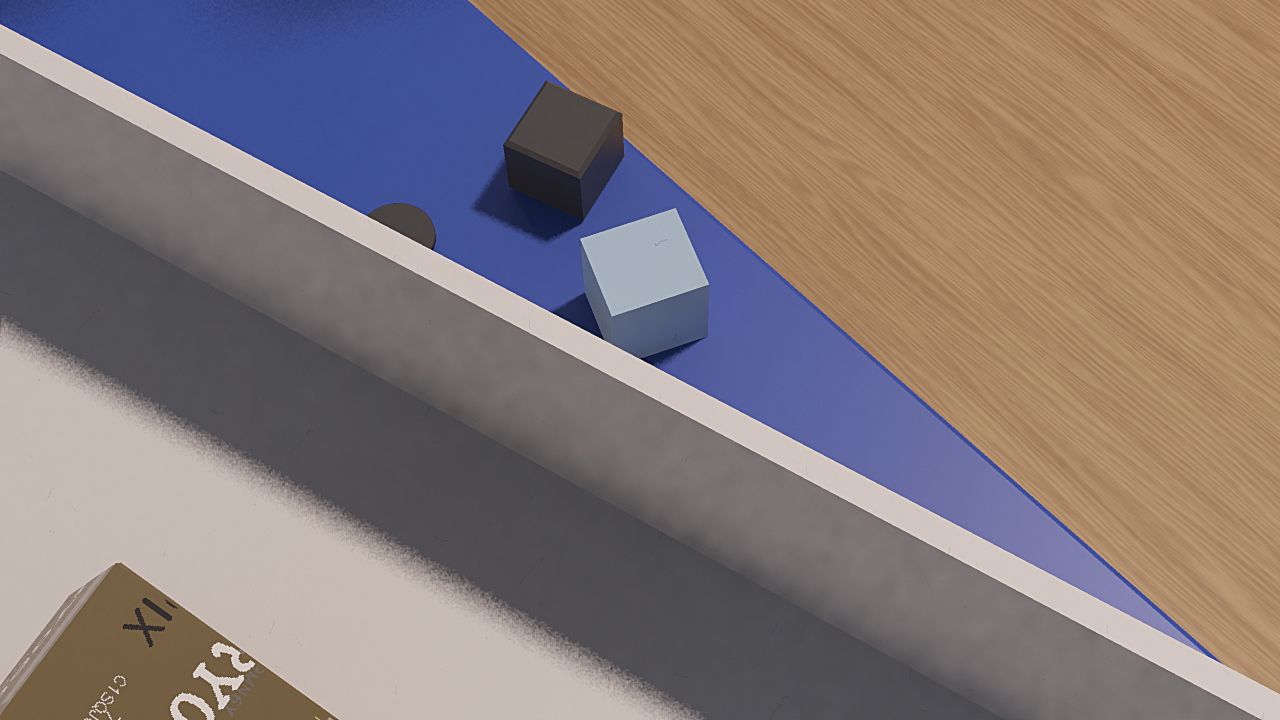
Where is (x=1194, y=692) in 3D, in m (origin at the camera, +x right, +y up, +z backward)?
(0.108, -0.065, -0.387)

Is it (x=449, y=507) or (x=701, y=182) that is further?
(x=701, y=182)

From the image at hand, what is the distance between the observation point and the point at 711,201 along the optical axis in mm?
1627

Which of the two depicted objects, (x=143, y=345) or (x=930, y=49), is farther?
(x=930, y=49)

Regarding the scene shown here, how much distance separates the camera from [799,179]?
163.5 cm

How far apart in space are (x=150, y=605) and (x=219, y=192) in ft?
0.383

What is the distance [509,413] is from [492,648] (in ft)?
0.182

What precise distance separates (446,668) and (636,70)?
126.6 cm

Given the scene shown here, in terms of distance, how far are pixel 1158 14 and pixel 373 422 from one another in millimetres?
1353

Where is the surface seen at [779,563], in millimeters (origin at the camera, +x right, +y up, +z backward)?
(32, -47, -452)

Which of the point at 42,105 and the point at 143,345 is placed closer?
the point at 42,105

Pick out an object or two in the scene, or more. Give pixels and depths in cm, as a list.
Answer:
- cube (564, 149): 50.7 cm

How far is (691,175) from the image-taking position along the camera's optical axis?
5.376 feet

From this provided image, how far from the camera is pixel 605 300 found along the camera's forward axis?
0.482 m

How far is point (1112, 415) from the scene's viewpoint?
1.532 metres

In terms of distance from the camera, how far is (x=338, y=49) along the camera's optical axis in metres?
0.551

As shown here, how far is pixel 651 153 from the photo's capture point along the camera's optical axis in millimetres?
1649

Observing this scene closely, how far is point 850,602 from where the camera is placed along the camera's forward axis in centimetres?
44.8
